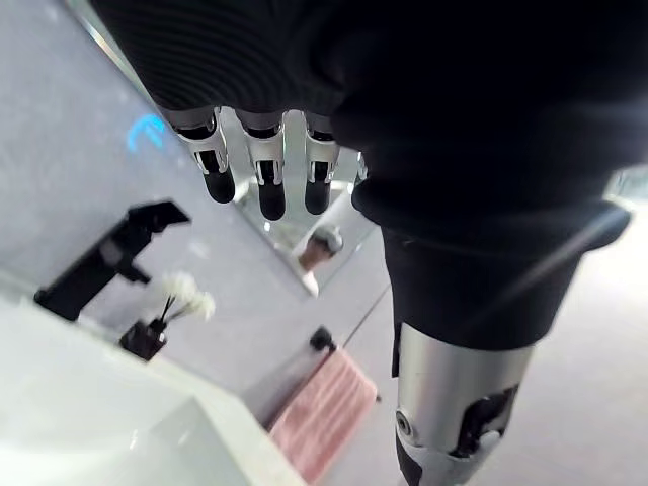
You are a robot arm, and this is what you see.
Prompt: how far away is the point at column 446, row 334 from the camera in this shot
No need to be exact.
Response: about 78 mm

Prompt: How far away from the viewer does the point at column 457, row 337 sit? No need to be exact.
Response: about 76 mm

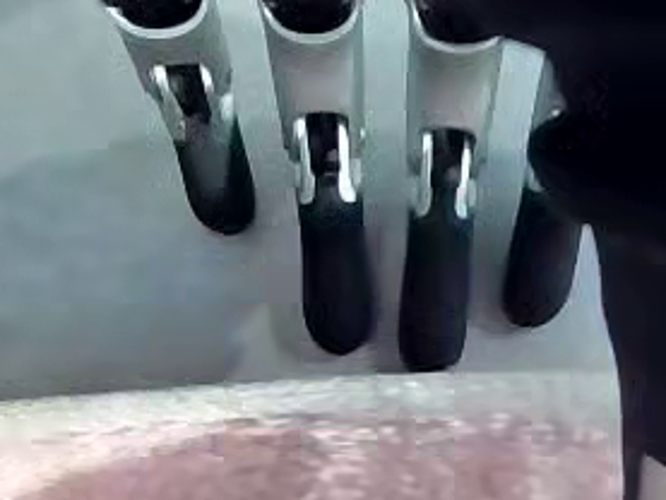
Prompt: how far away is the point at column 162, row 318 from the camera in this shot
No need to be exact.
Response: about 128 mm

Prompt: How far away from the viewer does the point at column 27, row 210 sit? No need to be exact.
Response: about 135 mm

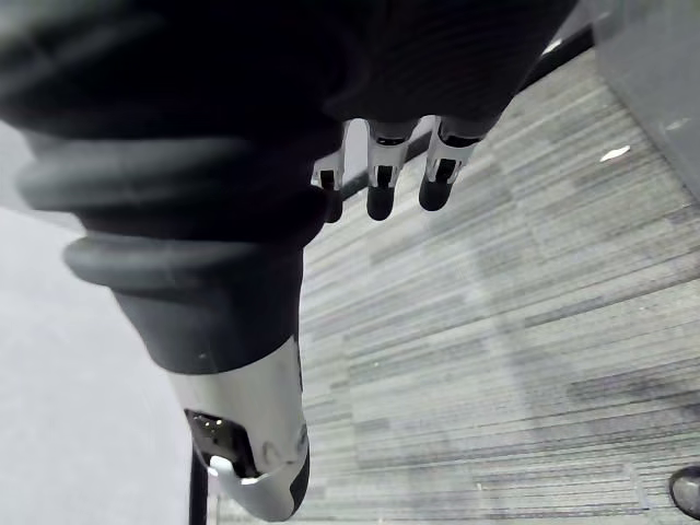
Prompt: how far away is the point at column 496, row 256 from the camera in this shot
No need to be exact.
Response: about 647 mm

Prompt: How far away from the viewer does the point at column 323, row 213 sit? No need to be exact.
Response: about 63 mm

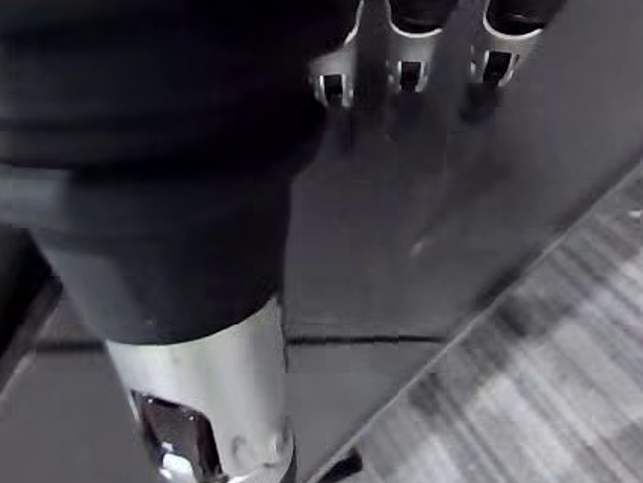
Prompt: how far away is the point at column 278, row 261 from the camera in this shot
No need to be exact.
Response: about 64 mm

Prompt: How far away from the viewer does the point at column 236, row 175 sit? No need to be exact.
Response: about 53 mm

